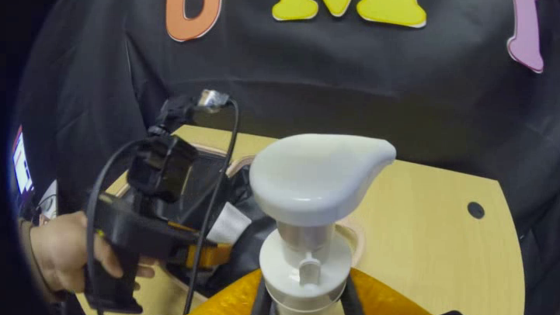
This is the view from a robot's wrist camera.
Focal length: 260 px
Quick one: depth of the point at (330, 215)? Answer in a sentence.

From the viewpoint of this photo, the point at (330, 215) is 3 in away.

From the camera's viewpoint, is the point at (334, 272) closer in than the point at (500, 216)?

yes

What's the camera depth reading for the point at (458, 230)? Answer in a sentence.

The distance from the camera to the point at (458, 230) is 16 in.

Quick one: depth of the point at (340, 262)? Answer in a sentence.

Seen from the camera, the point at (340, 262) lies at a depth of 4 in.

